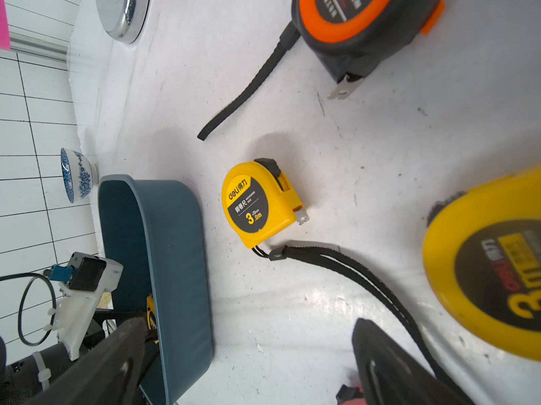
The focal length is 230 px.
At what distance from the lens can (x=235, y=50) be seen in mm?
180

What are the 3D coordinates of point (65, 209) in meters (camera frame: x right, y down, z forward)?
(-0.582, 0.017, 0.587)

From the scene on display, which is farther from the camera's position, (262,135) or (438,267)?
(262,135)

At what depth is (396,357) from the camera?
0.254ft

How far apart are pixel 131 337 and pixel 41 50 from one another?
2.781 feet

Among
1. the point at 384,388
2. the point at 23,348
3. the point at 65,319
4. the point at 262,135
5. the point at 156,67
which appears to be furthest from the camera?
the point at 23,348

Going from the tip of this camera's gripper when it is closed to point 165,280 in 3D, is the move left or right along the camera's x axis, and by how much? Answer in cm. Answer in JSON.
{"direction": "left", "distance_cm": 9.0}

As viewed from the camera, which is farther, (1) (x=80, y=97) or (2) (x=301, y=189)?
(1) (x=80, y=97)

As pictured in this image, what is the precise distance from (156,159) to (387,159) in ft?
0.907

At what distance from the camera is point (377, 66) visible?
4.80 inches

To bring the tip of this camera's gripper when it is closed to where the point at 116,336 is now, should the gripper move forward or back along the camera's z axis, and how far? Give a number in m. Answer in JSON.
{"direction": "back", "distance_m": 0.021}

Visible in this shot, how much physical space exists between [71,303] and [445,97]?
32.5cm

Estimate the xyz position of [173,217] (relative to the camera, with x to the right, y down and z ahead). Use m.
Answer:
(-0.097, 0.014, 0.217)

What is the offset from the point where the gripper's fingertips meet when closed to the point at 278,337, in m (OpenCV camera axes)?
(0.015, 0.056, 0.100)

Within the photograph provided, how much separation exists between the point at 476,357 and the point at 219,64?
0.787 ft

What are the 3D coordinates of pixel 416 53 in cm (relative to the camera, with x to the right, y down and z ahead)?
(6.7, -6.4, 11.2)

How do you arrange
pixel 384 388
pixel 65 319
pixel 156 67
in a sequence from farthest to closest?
pixel 156 67
pixel 65 319
pixel 384 388

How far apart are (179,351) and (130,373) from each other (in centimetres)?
16.3

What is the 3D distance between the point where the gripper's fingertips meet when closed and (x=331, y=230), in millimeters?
81

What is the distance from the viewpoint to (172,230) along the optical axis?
0.213 metres

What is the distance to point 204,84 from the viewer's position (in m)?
0.210

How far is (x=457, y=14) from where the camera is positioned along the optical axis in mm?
102

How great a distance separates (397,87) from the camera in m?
0.118

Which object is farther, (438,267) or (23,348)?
(23,348)

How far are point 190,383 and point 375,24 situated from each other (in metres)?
0.308

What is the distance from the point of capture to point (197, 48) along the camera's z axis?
8.23 inches

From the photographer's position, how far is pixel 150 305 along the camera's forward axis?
31.1 centimetres
